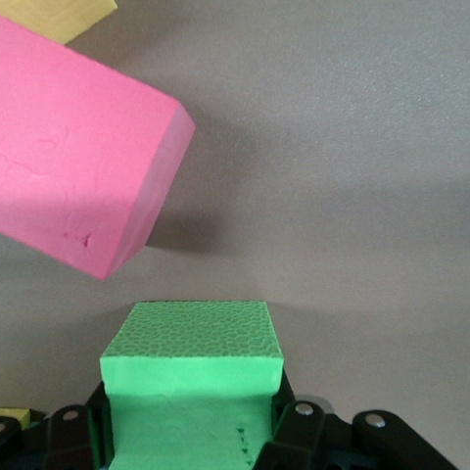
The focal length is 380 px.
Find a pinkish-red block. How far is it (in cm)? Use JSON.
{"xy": [62, 156], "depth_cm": 10.9}
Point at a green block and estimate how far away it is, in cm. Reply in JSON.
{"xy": [191, 369], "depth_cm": 11.7}
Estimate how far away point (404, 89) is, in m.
0.16
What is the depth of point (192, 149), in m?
0.17
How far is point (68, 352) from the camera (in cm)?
18.5
